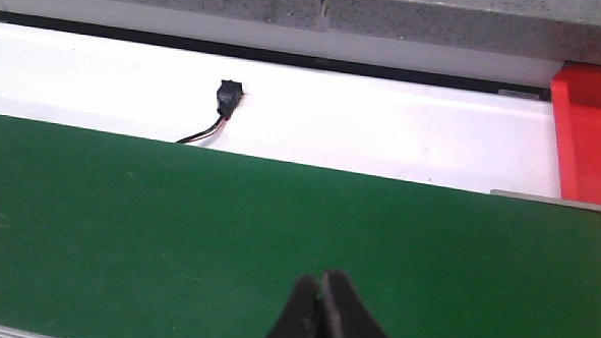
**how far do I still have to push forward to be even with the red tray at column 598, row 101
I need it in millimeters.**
366 mm forward.

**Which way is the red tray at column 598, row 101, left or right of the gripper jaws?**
My answer: right.

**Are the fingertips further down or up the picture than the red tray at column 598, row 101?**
In the picture, the fingertips appear further down.

